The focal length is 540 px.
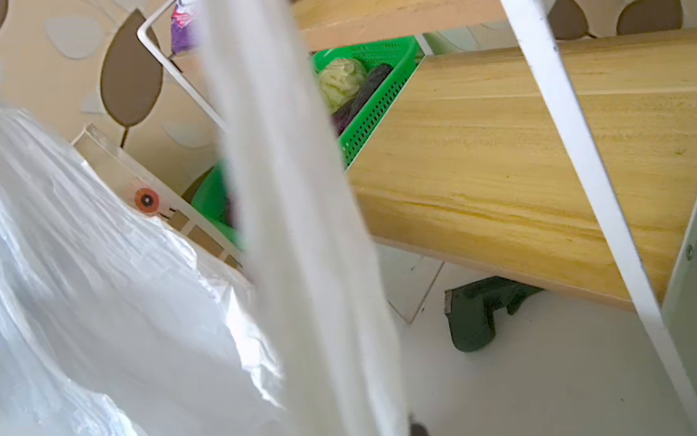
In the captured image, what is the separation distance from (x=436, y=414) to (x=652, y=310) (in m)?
0.273

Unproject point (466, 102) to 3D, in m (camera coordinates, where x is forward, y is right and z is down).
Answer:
(0.436, 0.101, -0.093)

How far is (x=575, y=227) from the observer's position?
11.78 inches

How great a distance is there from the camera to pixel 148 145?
2.606ft

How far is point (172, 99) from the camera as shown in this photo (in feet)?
2.649

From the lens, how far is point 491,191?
0.356 m

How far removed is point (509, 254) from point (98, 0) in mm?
669

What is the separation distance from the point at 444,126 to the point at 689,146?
19.2cm

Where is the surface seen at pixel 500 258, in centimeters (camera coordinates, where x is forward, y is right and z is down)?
(31.9, 9.3, 2.1)

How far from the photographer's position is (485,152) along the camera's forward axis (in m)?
0.384

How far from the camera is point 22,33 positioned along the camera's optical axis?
26.90 inches

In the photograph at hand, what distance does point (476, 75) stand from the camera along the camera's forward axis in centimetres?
45.1

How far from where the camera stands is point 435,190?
0.394 metres

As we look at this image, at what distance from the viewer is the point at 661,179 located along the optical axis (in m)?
0.280

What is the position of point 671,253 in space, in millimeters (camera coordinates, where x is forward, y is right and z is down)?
(255, 160, 16)
